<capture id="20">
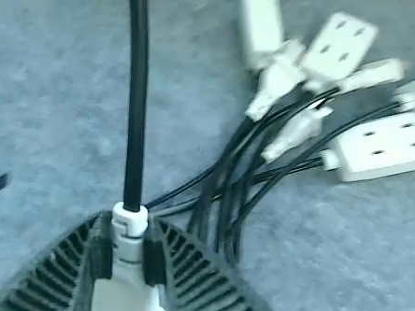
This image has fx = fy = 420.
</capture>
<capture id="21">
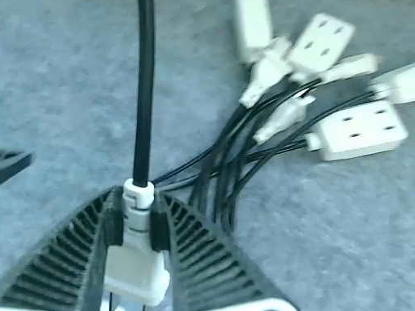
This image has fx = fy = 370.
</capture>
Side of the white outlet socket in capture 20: right.
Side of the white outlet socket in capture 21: right.
